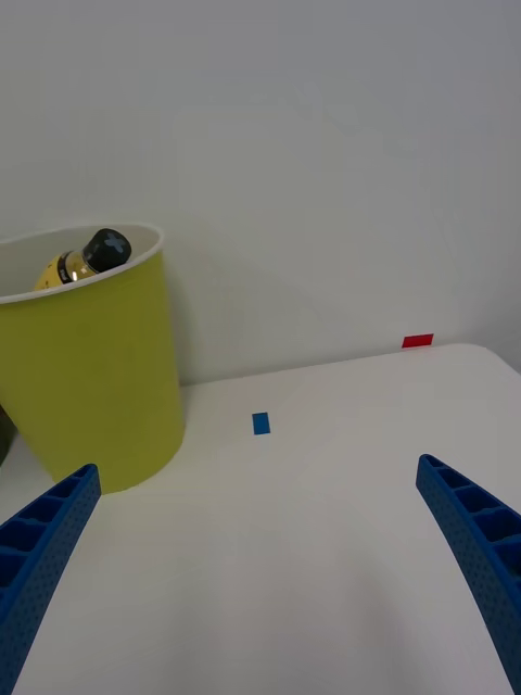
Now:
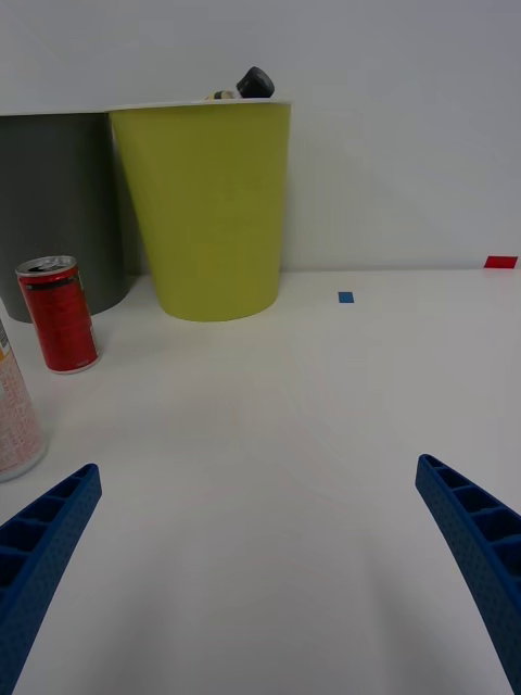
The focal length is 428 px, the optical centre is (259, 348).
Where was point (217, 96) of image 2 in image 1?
[61, 265]
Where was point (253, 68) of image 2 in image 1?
[103, 231]
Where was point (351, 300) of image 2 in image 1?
[266, 428]
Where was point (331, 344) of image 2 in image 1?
[247, 516]
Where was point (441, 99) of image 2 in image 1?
[331, 196]
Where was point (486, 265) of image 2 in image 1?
[404, 346]
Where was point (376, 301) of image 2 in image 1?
[293, 424]
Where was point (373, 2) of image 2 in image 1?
[241, 107]
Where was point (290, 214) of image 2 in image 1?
[187, 326]
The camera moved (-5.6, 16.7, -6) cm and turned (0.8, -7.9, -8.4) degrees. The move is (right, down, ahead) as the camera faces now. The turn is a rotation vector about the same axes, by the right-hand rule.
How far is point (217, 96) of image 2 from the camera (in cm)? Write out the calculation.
In image 1: (61, 265)
Lens distortion: small
Corrected for the turn = (61, 265) rotated by (-0.8, 7.9, 8.4) degrees = (142, 253)
Parallax in y = 253 − 96 = 157 px
Pixels from centre = 253 − 348 = -95 px
Depth = (focal length × move down − pixels from centre × move ahead) / parallax = (428 × 16.7 − (-95) × (-6)) / 157 = (7147.6 − 570) / 157 = 6577.6 / 157 = 41.9 cm
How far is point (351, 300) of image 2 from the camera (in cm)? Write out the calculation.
In image 1: (266, 428)
Lens distortion: small
Corrected for the turn = (266, 428) rotated by (-0.8, 7.9, 8.4) degrees = (313, 440)
Parallax in y = 440 − 300 = 140 px
Pixels from centre = 440 − 348 = 92 px
Depth = (focal length × move down − pixels from centre × move ahead) / parallax = (428 × 16.7 − 92 × (-6)) / 140 = (7147.6 − (-552)) / 140 = 7699.6 / 140 = 55.0 cm
